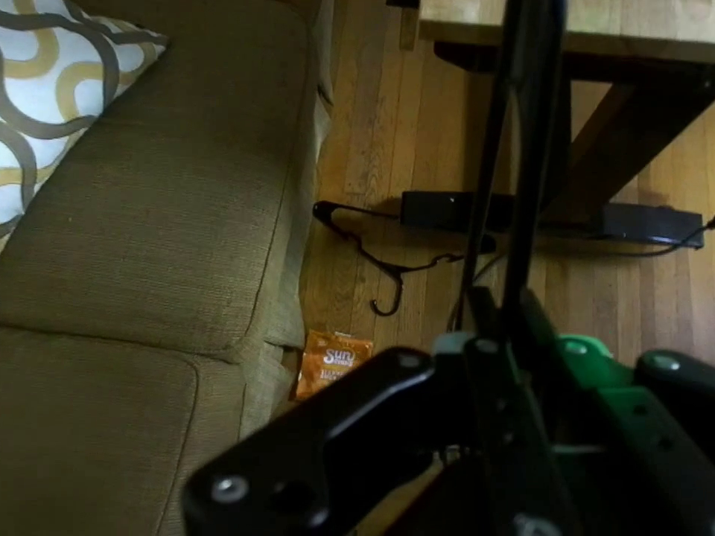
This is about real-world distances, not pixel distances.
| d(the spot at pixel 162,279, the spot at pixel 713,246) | 47 inches |
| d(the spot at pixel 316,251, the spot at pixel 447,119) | 18 inches |
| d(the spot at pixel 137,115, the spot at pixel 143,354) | 13 inches |
